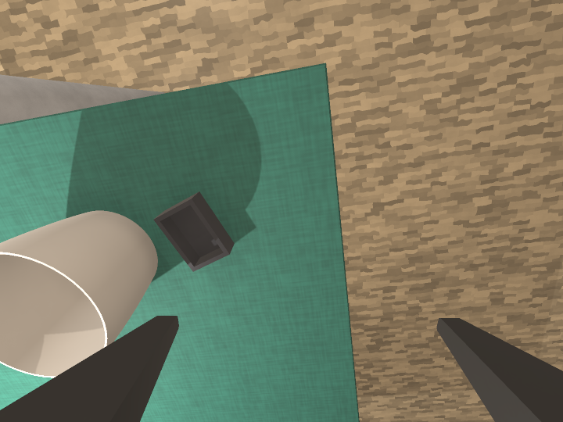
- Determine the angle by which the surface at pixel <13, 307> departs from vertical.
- 4°
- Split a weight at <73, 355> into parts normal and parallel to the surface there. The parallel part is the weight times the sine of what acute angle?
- 88°
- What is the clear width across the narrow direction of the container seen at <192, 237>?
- 2 inches
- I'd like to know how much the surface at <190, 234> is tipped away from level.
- 0°
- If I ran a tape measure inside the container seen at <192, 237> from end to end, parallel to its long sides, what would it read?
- 3 inches
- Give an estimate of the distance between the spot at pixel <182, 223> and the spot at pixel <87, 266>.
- 5 inches
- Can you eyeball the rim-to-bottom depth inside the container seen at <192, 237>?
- 1 inch
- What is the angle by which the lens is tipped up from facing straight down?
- 21°
